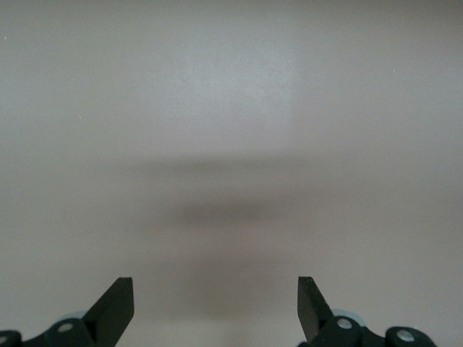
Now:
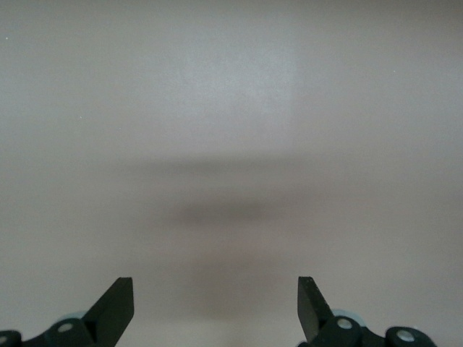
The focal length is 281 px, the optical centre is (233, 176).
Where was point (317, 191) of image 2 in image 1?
[317, 190]
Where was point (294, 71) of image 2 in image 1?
[293, 70]
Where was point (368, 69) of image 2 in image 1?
[368, 68]
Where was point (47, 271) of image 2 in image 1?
[47, 271]
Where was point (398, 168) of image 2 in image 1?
[398, 168]
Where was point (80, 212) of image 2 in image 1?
[80, 212]
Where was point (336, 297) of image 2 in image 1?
[336, 297]
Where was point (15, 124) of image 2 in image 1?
[15, 124]
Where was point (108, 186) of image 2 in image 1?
[108, 186]
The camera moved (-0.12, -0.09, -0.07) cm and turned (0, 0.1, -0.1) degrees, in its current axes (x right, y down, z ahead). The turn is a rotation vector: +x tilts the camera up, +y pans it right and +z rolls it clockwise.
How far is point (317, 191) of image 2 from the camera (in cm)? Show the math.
Same point in image 1: (317, 190)
Lens distortion: small
With the camera's turn undone = (317, 190) rotated by (0, -0.1, 0.1) degrees = (316, 190)
Shift in x = 316 − 317 = -1 px, too small to triangulate
Depth by eye ≈ 53.7 cm
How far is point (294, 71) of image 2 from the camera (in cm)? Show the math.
Same point in image 1: (293, 70)
Lens distortion: small
With the camera's turn undone = (293, 70) rotated by (0, -0.1, 0.1) degrees = (293, 70)
Shift in x = 293 − 294 = -1 px, too small to triangulate
Depth by eye ≈ 48.9 cm
